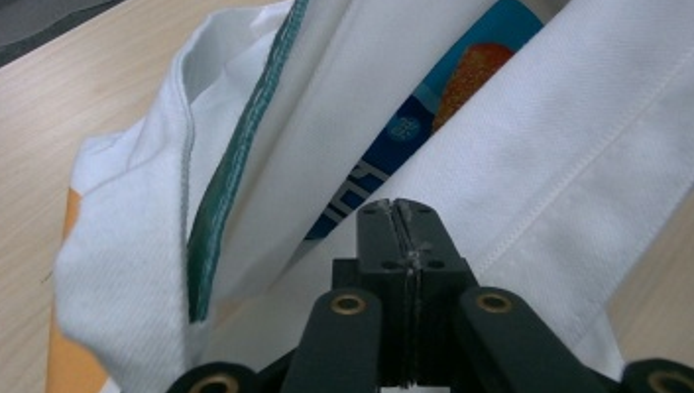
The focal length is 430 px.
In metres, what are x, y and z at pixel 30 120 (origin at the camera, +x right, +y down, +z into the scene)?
(-0.242, -0.058, 0.333)

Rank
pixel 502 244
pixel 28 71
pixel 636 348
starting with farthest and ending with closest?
pixel 28 71, pixel 636 348, pixel 502 244

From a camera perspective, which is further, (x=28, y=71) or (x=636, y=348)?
(x=28, y=71)

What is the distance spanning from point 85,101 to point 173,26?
0.10 metres

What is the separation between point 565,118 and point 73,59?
1.291 feet

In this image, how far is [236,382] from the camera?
59 millimetres

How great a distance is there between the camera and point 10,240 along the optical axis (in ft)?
0.93

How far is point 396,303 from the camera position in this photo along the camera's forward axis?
7.8cm

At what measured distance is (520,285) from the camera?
110mm

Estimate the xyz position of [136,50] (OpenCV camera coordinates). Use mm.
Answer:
(-179, -125, 371)

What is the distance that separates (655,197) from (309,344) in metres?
0.10

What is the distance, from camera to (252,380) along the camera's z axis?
0.195 feet

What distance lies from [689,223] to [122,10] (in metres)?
0.48

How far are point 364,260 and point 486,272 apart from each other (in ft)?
0.14

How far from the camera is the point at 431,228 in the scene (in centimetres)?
9.0

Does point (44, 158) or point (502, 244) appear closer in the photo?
point (502, 244)

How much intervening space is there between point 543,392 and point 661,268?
0.28 meters

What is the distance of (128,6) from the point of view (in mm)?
396

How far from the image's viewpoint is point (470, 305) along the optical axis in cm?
6.8

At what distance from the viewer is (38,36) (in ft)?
4.11

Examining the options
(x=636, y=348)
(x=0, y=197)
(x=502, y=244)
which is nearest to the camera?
(x=502, y=244)

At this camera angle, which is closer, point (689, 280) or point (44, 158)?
point (689, 280)

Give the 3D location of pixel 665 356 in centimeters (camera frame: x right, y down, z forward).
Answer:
(18.5, 9.3, 23.8)
